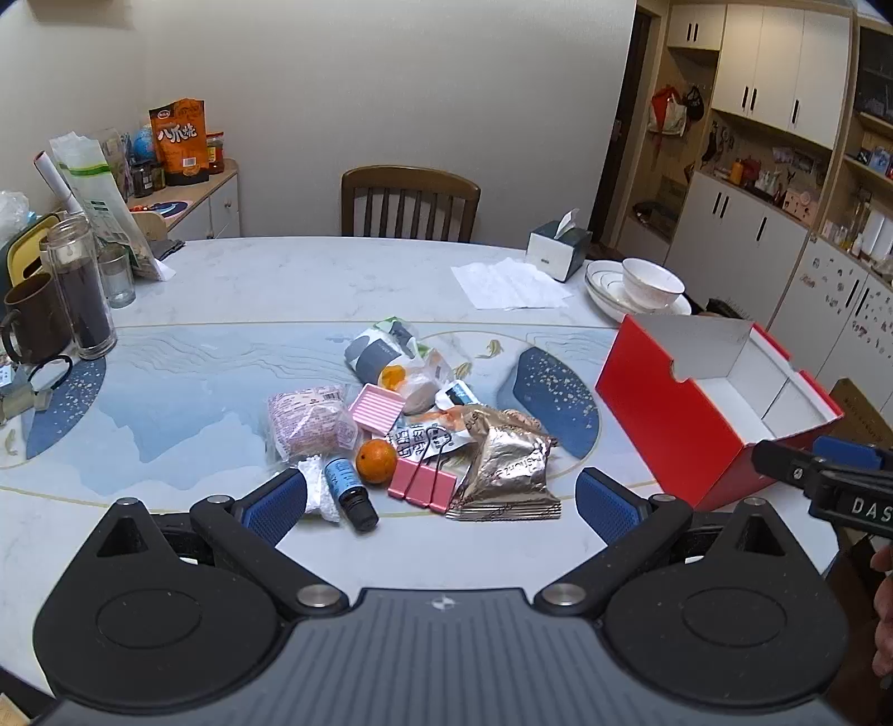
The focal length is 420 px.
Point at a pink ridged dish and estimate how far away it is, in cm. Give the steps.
Location: (377, 409)
Endpoints: (363, 428), (389, 390)
Span in pixels = sqrt((389 - 363)^2 + (428 - 390)^2) = 46 px
Physical span: about 4.5 cm
Depth = focal length * physical span / span in pixels = 420 * 4.5 / 46 = 41.1 cm
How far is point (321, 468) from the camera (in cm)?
32.1
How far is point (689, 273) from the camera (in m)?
2.35
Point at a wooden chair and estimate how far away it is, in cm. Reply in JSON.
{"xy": [410, 180], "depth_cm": 126.4}
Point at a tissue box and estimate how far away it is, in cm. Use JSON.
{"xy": [558, 251], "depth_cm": 71.0}
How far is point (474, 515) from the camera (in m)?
0.33
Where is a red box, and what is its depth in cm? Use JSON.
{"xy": [709, 410], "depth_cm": 31.9}
